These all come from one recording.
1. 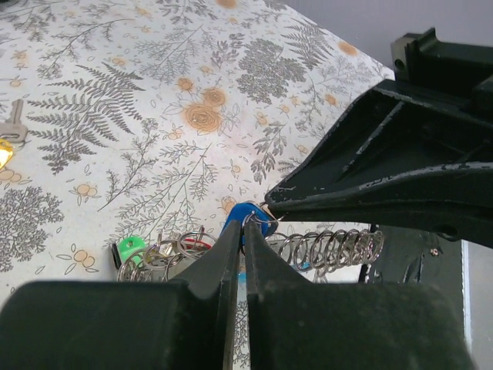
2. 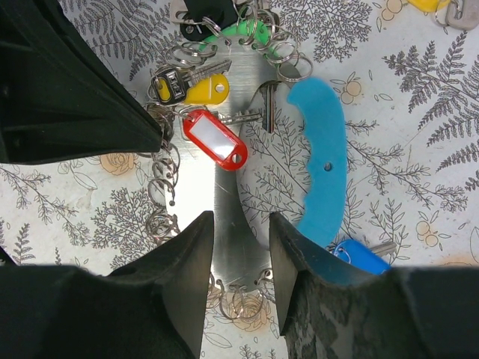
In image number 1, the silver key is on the left.
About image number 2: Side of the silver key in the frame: right.
